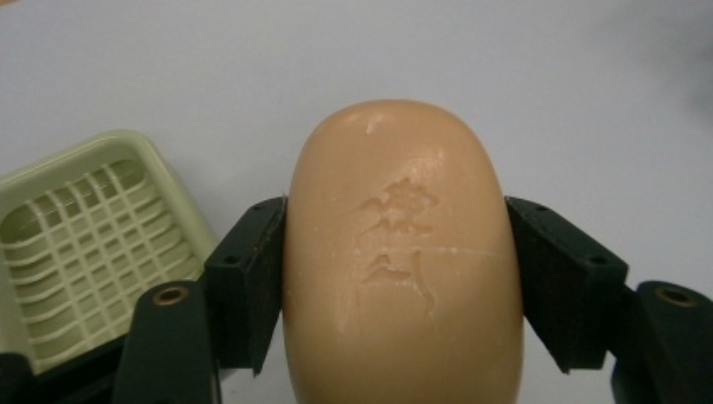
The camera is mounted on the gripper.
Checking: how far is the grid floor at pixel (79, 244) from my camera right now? 16.9 cm
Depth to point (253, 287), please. 6.8 cm
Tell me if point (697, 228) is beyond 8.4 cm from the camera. yep
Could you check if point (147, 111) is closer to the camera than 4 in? nope
